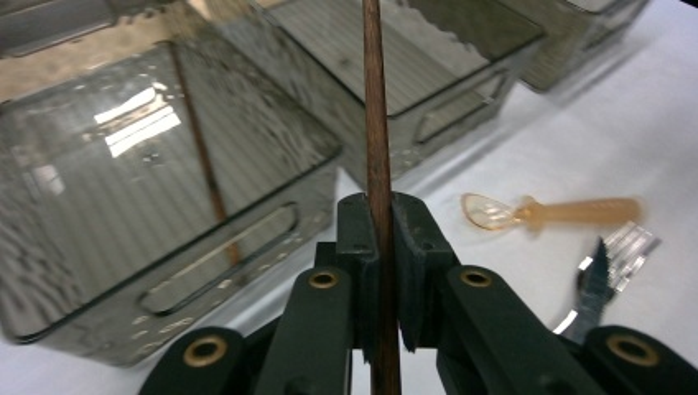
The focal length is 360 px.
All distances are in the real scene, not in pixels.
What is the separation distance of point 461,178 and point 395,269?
195 millimetres

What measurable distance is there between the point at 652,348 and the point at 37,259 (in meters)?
0.242

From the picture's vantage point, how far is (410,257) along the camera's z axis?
0.257ft

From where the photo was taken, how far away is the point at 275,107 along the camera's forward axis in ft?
0.729

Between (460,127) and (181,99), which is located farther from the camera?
(181,99)

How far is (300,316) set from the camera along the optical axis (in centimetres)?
6.1

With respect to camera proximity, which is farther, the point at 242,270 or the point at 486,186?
the point at 486,186

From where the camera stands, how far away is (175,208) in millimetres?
240

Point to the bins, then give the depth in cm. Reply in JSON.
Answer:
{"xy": [163, 204], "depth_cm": 24.1}

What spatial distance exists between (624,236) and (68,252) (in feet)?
1.205

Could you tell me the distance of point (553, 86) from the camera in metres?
0.329

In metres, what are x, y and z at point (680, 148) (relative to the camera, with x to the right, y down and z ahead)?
(0.276, -0.041, 0.295)

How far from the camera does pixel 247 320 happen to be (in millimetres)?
206

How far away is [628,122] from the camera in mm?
309

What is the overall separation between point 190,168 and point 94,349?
0.448 feet

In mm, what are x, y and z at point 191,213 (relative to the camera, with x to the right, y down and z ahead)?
(-105, 10, 239)

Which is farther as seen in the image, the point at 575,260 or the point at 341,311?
the point at 575,260

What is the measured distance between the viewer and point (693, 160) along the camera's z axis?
0.947 ft

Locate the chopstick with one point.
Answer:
[374,124]
